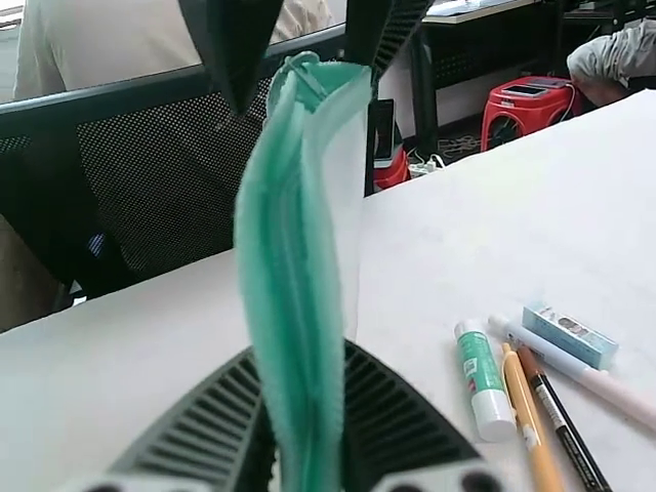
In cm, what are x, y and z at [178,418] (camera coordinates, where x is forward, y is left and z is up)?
(9.1, 2.9, -3.3)

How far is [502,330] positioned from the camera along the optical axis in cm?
31.6

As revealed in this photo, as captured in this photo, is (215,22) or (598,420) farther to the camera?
(598,420)

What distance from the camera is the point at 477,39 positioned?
2.189 meters

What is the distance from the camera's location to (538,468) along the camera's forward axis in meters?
0.230

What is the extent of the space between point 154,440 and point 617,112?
0.639 metres

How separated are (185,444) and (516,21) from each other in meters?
2.541

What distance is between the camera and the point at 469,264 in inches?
15.11

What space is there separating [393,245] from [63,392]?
11.78 inches

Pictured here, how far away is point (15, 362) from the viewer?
0.407 meters

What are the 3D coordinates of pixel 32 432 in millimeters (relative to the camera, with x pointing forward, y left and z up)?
(333, 214, -132)

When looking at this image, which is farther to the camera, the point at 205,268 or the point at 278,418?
the point at 205,268

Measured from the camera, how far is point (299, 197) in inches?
4.10

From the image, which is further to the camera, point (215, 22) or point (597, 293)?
point (597, 293)

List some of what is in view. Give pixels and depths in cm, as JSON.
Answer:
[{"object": "teal pouch", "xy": [298, 256], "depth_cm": 10.2}, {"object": "glue stick", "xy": [482, 368], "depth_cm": 27.3}, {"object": "yellow pencil", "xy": [528, 432], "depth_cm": 24.6}, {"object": "eraser", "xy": [568, 334], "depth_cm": 28.6}, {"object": "pen", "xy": [562, 425], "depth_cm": 24.6}, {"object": "white marker", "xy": [578, 370], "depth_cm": 27.4}]

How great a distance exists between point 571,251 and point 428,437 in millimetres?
331

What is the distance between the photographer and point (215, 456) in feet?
0.281

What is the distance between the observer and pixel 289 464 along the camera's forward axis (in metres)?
0.097
